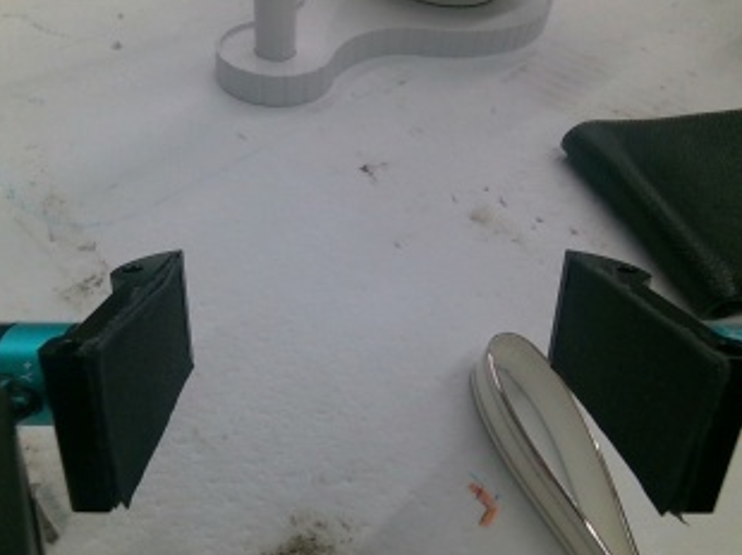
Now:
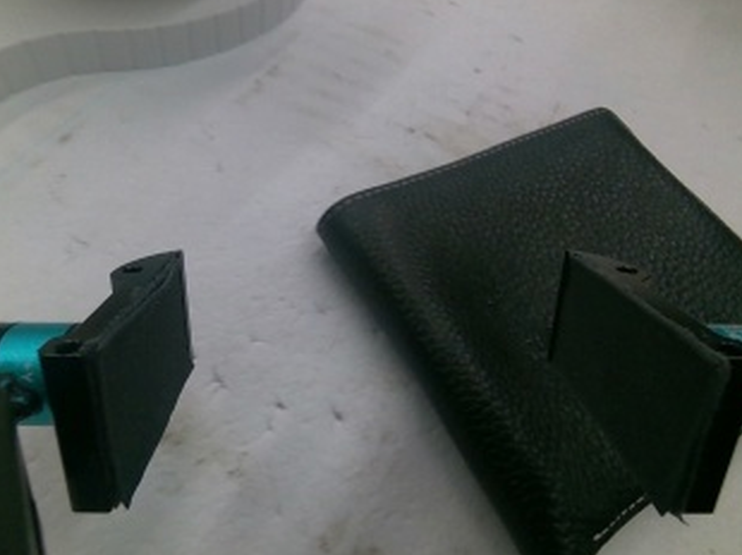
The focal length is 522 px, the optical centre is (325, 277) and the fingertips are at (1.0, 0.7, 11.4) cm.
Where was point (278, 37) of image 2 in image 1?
[524, 52]
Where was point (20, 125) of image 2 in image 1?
[375, 73]
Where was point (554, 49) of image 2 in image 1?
[721, 83]
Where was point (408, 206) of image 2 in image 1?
[627, 135]
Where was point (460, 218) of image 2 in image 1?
[661, 146]
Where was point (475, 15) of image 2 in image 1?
[661, 57]
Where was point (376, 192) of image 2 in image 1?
[606, 123]
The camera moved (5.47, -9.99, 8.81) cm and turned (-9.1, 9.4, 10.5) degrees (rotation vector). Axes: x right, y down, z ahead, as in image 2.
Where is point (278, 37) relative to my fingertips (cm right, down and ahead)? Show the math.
Match in image 1: (524, 52)
Lens distortion: small
With the camera's turn undone = (524, 52) rotated by (9.1, -9.4, -10.5) degrees = (391, -69)
Shift in x = 391 - 278 = 113 px
Pixels from centre = 391 - 325 = 66 px
Depth = (focal length × move right - pixels from centre × move ahead) / shift = (522 × 5.47 - 66 × 8.81) / 113 = (2855.34 - 581.46) / 113 = 2273.88 / 113 = 20.1 cm
Right of the camera = (x - centre x) × depth / focal length = (278 - 325) × 20.1 / 522 = -1.8 cm
Down from the camera = (y - centre y) × depth / focal length = (37 - 277) × 20.1 / 522 = -9.2 cm
From the fingertips = (right, down, depth) - fingertips = (-1.8, -9.2, 20.1) - (1.0, 0.7, 11.4) = (-2.8, -9.9, 8.7) cm
Between the fingers? no
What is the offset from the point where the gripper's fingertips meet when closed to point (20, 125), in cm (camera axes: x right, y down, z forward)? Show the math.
Match in image 1: (375, 73)
Lens distortion: small
With the camera's turn undone = (375, 73) rotated by (9.1, -9.4, -10.5) degrees = (241, -29)
Shift in x = 241 - 20 = 221 px
Pixels from centre = 241 - 325 = -84 px
Depth = (focal length × move right - pixels from centre × move ahead) / shift = (522 × 5.47 - (-84) × 8.81) / 221 = (2855.34 - (-740.04)) / 221 = 3595.38 / 221 = 16.3 cm
Right of the camera ≈ -9.7 cm
Down from the camera ≈ -4.8 cm
From the fingertips = (right, down, depth) - fingertips = (-9.7, -4.8, 16.3) - (1.0, 0.7, 11.4) = (-10.7, -5.5, 4.9) cm
Between the fingers? no
